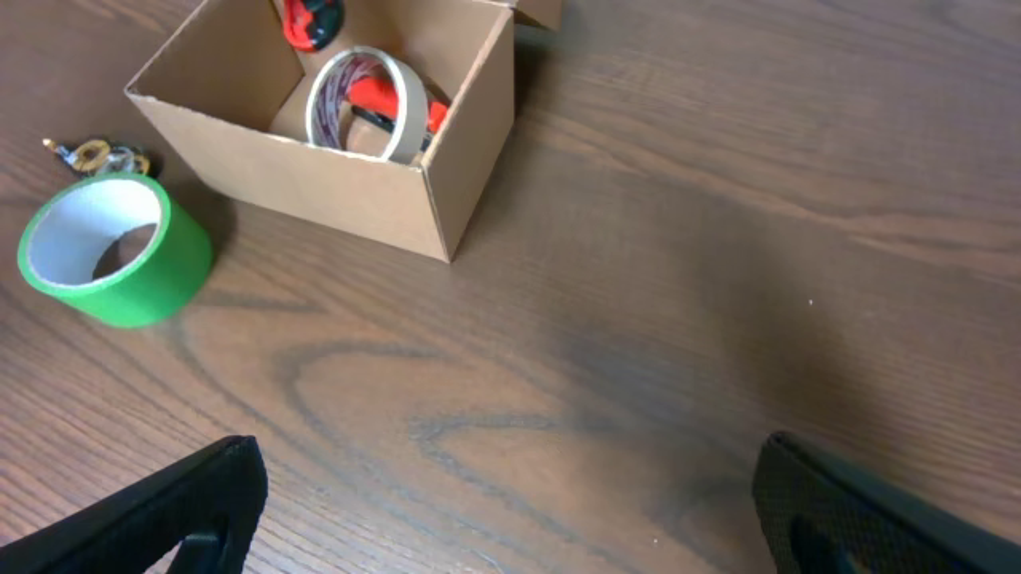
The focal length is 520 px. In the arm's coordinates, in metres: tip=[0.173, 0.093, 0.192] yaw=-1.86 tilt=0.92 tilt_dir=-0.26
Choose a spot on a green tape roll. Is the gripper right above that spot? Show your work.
Green tape roll: pixel (118, 201)
Going straight down, the gripper lands at: (522, 532)
Error right in the image ≈ -0.267 m
Error up in the image ≈ 0.195 m
Image right, in the arm's axes = (cos(yaw), sin(yaw)) = (cos(-1.86), sin(-1.86)) = (-0.285, -0.958)
Image up, in the arm's axes = (-sin(yaw), cos(yaw)) = (0.958, -0.285)
Move = error right × image right + error up × image up = -0.267 × (-0.285, -0.958) + 0.195 × (0.958, -0.285) = (0.263, 0.200) m
Target = tip + move = (0.173, 0.093) + (0.263, 0.200) = (0.436, 0.293) m
Length of the move = √(0.263² + 0.200²) = 0.330 m
Lined up (within 0.02 m)? 0.330 ≥ 0.02, so no
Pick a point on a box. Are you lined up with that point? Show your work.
Box: pixel (220, 86)
Going straight down, the gripper lands at: (522, 532)
Error right in the image ≈ -0.204 m
Error up in the image ≈ 0.273 m
Image right, in the arm's axes = (cos(yaw), sin(yaw)) = (cos(-1.86), sin(-1.86)) = (-0.285, -0.958)
Image up, in the arm's axes = (-sin(yaw), cos(yaw)) = (0.958, -0.285)
Move = error right × image right + error up × image up = -0.204 × (-0.285, -0.958) + 0.273 × (0.958, -0.285) = (0.320, 0.118) m
Target = tip + move = (0.173, 0.093) + (0.320, 0.118) = (0.493, 0.211) m
Length of the move = √(0.320² + 0.118²) = 0.341 m
Lined up (within 0.02 m)? 0.341 ≥ 0.02, so no
